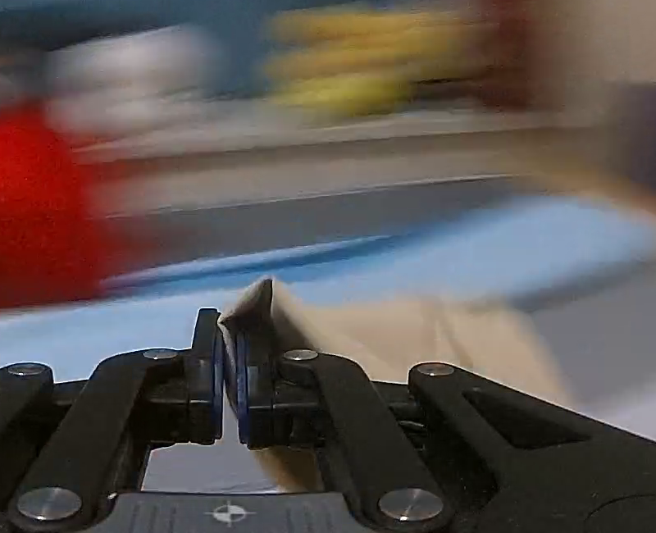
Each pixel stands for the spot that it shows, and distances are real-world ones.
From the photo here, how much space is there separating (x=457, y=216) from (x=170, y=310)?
562 mm

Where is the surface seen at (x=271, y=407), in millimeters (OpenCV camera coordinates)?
(-9, 23, 96)

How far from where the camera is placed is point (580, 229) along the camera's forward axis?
82.5 centimetres

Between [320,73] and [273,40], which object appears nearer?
[320,73]

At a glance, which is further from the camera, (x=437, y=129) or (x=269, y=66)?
(x=269, y=66)

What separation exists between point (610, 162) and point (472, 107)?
346 mm

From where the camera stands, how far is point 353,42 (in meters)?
1.32

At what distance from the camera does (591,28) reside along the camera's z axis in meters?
1.20

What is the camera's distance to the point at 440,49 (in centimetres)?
126.1

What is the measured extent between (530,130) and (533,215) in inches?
18.98

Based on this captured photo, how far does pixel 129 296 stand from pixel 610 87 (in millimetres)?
1118

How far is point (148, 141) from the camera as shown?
3.697ft

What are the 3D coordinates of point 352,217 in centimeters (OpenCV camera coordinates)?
(4.3, -8.5, 108.1)

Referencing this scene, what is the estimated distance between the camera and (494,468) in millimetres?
69

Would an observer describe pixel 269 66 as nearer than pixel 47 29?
No

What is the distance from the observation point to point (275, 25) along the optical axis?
5.664 feet

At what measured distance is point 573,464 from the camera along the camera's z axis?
2.67 inches
